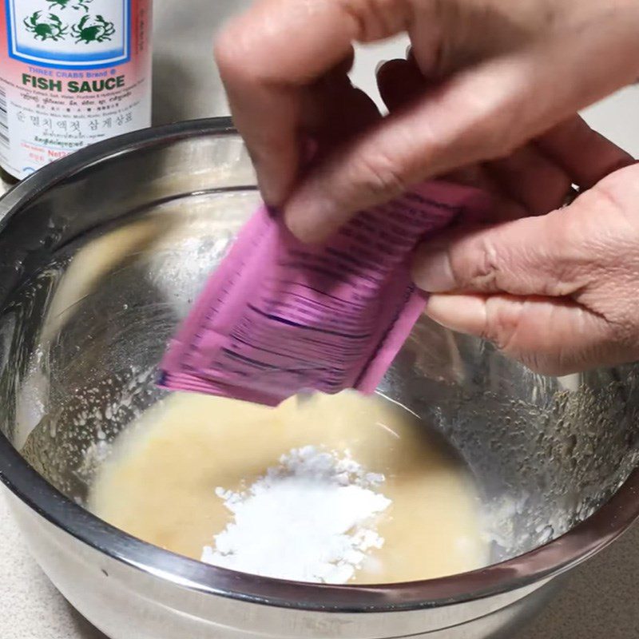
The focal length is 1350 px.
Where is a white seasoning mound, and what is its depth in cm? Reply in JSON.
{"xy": [302, 519], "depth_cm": 47.1}
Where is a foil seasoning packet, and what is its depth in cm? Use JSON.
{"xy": [312, 303], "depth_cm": 39.8}
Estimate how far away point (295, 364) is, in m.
0.428
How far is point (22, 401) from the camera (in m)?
0.423
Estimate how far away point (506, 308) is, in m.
0.372
